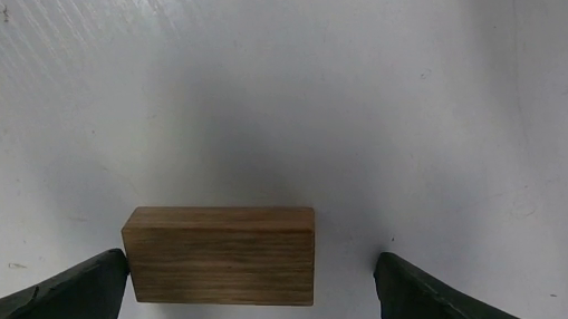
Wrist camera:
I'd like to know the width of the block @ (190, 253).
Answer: It's about 3.1 cm across.
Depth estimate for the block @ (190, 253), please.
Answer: I'd estimate 13.5 cm.
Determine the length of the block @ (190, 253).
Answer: My estimate is 5.8 cm.
